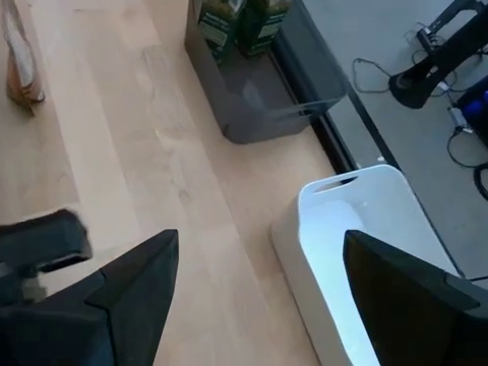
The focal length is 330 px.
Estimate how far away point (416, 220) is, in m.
0.327
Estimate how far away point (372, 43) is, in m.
2.113
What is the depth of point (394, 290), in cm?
7.8
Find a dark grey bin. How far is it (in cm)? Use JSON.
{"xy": [260, 115], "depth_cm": 34.2}
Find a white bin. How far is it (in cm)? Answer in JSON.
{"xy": [371, 204], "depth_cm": 37.6}
